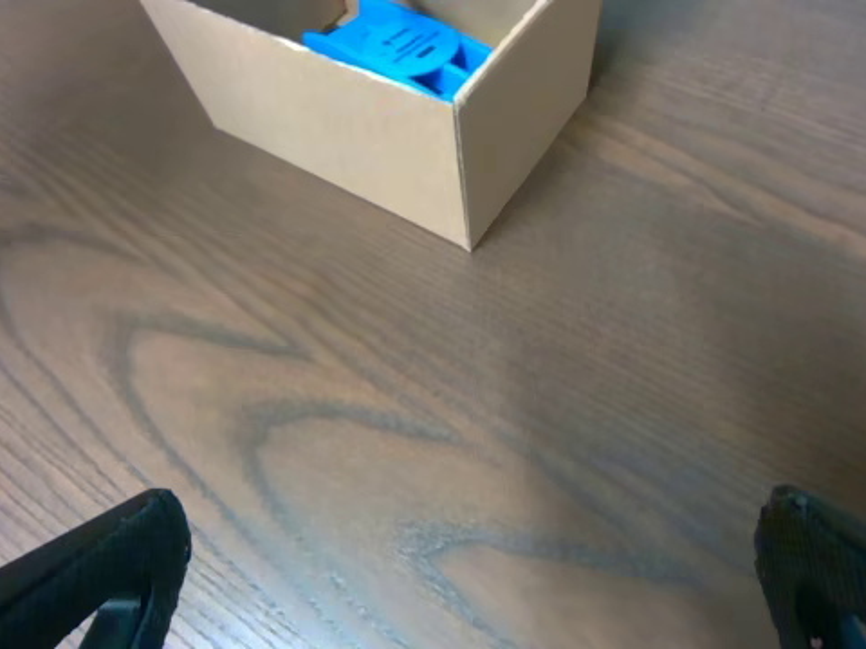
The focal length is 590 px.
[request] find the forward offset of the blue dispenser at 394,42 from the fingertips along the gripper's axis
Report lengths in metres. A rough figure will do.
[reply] ~0.31 metres
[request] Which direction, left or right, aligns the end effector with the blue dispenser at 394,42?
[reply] left
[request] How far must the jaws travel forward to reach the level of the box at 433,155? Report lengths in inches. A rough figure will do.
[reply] ~8 inches
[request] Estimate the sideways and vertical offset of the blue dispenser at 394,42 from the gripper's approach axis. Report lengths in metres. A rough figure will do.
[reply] left 0.05 metres; up 0.08 metres
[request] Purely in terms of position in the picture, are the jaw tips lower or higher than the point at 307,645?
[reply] higher
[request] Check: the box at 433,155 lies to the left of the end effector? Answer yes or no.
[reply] yes
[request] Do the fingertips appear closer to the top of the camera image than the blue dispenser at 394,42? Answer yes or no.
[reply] no
